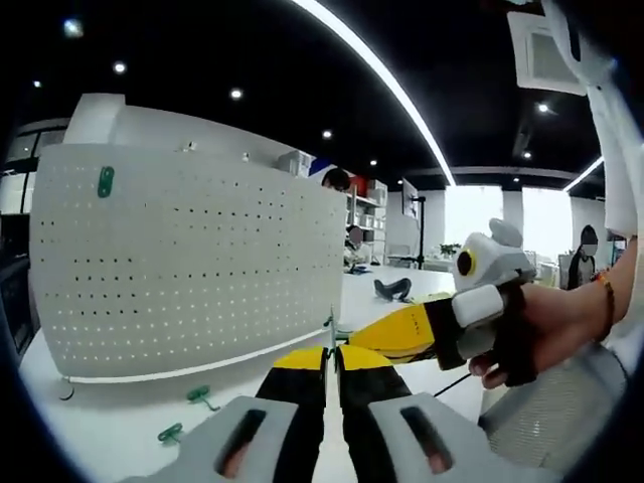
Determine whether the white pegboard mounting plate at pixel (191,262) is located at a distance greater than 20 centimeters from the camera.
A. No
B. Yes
B

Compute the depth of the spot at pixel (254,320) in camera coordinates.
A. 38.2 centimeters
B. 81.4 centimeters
A

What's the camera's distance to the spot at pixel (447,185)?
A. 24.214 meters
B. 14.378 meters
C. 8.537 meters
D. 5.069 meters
D

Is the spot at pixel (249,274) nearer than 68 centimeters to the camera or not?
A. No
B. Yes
B

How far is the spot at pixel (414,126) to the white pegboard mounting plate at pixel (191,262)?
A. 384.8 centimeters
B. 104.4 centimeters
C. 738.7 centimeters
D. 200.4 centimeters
A

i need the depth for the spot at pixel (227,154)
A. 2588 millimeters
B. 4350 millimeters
A

